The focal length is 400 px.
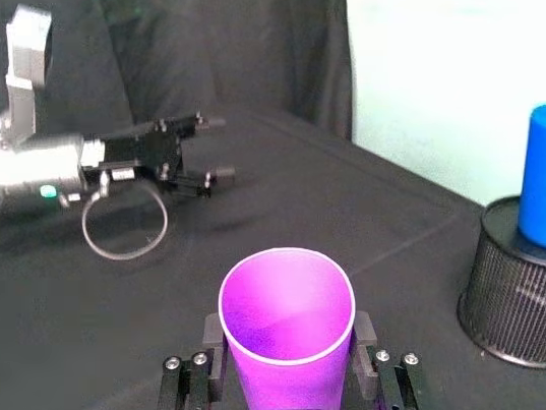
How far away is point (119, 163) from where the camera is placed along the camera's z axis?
1.263 feet

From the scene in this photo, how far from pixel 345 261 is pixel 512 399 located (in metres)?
0.18

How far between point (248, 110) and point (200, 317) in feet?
1.77

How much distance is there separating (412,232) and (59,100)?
64.5cm

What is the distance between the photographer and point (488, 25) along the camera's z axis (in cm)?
66.0

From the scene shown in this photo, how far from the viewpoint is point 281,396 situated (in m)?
0.15

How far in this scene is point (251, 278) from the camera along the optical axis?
0.553ft

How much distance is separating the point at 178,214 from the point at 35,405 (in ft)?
0.86

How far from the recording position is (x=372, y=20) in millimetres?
882

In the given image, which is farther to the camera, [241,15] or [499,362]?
[241,15]

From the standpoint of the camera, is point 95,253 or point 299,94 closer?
point 95,253

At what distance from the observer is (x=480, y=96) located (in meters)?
0.72

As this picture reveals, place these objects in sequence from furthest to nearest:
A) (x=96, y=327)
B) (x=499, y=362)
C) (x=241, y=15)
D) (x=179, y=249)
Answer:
1. (x=241, y=15)
2. (x=179, y=249)
3. (x=96, y=327)
4. (x=499, y=362)

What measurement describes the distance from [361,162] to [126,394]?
1.402ft

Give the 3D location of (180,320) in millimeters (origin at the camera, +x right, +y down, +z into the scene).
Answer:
(-84, 105, 361)

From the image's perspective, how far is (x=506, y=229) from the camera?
28.3cm

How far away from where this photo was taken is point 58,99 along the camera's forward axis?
2.329ft

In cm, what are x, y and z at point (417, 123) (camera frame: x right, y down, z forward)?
(31.0, -17.5, 86.8)

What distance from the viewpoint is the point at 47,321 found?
0.37m

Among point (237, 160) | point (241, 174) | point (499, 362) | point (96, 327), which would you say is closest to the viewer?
point (499, 362)

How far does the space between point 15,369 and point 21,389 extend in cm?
2.3

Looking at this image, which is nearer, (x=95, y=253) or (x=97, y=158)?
(x=97, y=158)

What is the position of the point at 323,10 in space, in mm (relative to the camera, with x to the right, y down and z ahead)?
(113, -431, 882)
